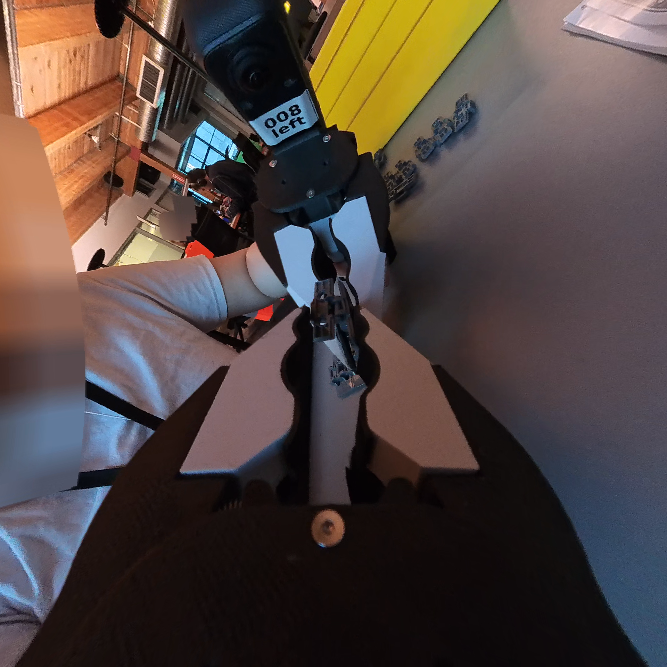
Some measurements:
Prompt: The yellow box seen at <389, 61> nearer to the lens than point <518, 62>?
Response: no

Prompt: Which one is closer to the lens, point <302, 422> or point <626, 491>, in this image? Tell me briefly.
Response: Of point <302, 422> and point <626, 491>, nearest the camera position is point <626, 491>.

Prompt: Nearer to camera: point <453, 133>, or point <641, 592>? Tell me briefly.
Response: Weighing point <453, 133> against point <641, 592> for camera distance, the nearer is point <641, 592>.

Prompt: Where along the depth axis is point <464, 304>, counting from the camera? Tell me briefly.
Response: Point <464, 304> appears at a camera distance of 16.2 cm.

